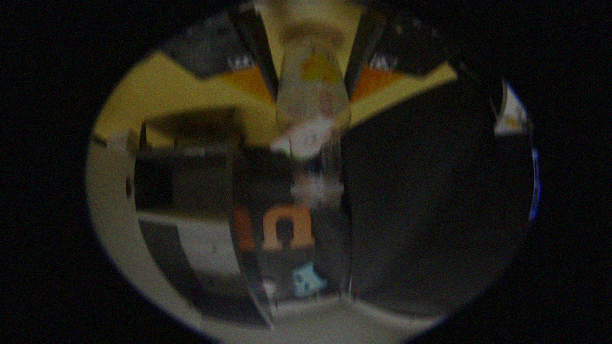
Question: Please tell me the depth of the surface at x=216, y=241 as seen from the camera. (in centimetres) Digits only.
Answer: 47.8

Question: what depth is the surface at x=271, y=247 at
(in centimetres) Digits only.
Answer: 68.6

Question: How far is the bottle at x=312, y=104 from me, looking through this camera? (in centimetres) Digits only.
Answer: 9.6

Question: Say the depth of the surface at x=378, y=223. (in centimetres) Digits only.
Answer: 68.7

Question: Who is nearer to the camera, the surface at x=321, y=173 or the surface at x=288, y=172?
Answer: surface at x=321, y=173

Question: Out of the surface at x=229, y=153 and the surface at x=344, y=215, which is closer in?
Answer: surface at x=229, y=153

